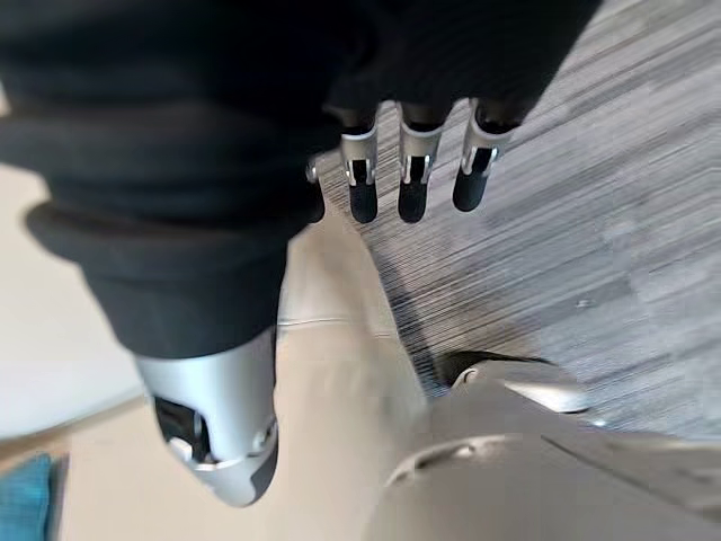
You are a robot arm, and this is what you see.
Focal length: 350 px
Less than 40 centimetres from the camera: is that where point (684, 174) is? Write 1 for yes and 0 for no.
0
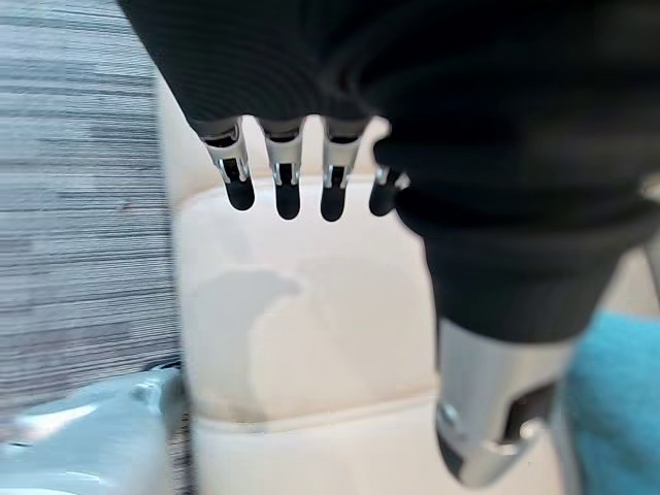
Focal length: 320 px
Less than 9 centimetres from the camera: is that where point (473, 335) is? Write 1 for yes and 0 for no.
1
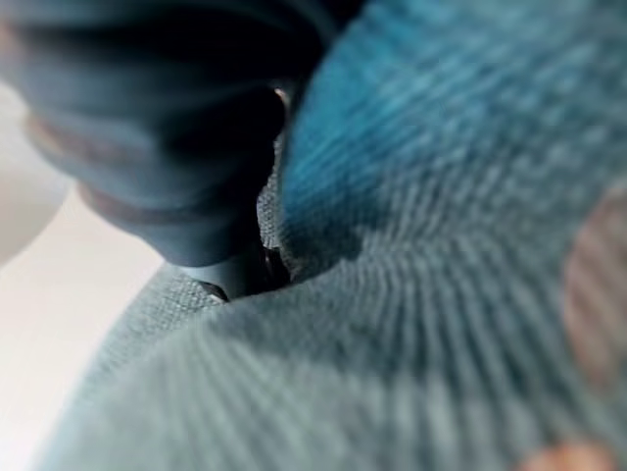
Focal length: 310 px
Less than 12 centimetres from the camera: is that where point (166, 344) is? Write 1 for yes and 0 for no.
1
